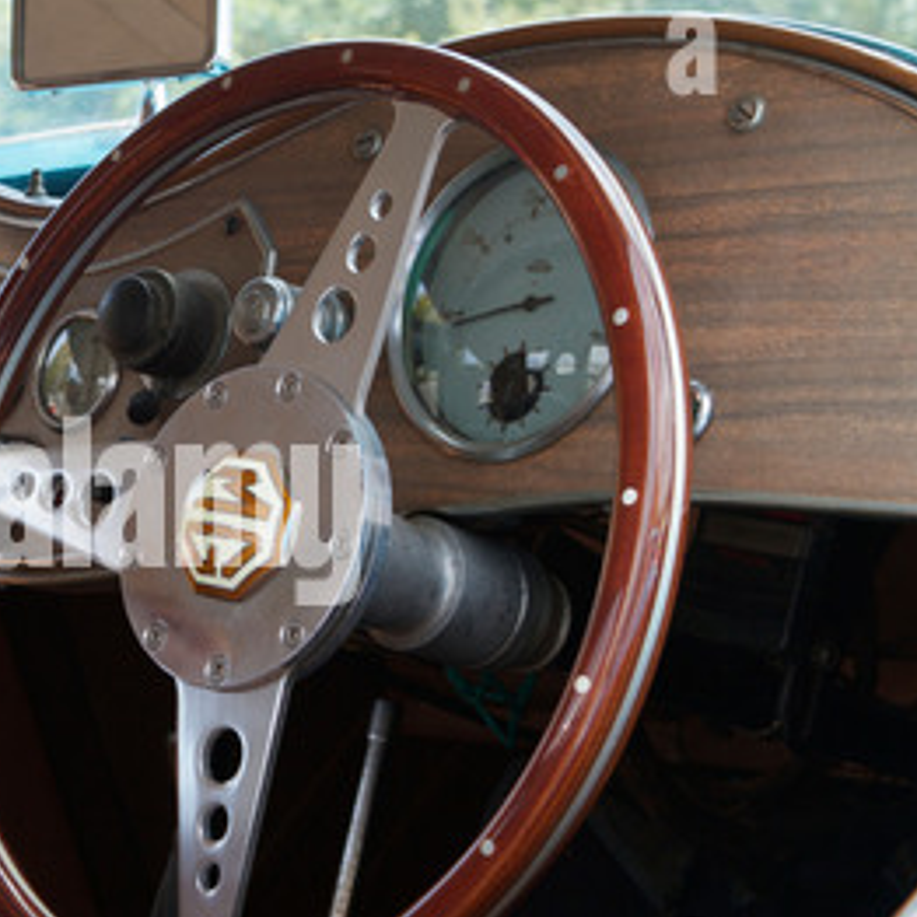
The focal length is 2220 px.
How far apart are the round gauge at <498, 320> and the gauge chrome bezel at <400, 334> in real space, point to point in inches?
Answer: About 2 inches apart.
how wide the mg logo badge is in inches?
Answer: Looks like 2 inches.
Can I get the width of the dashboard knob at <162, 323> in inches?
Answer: My estimate is 2 inches.
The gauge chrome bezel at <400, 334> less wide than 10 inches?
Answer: yes
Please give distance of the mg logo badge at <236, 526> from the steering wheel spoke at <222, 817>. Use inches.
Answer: About 5 inches.
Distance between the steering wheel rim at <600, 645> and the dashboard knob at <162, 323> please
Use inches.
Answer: About 12 inches, straight-line.
